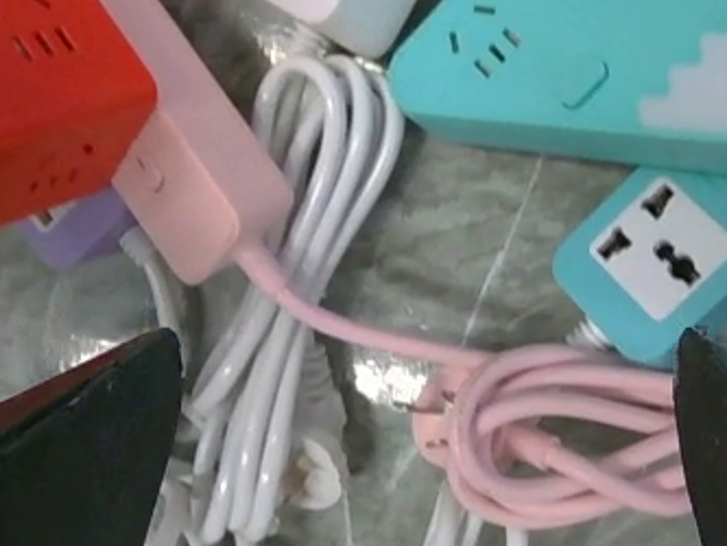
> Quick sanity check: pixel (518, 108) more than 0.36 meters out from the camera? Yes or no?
No
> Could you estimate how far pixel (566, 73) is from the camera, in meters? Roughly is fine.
0.24 meters, roughly.
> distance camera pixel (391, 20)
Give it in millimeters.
It's about 274 millimeters away.
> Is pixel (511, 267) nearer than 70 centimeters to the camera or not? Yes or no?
Yes
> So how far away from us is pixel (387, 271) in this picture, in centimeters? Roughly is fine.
Depth: 31 centimeters.
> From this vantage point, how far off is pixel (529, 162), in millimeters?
297 millimeters or so.
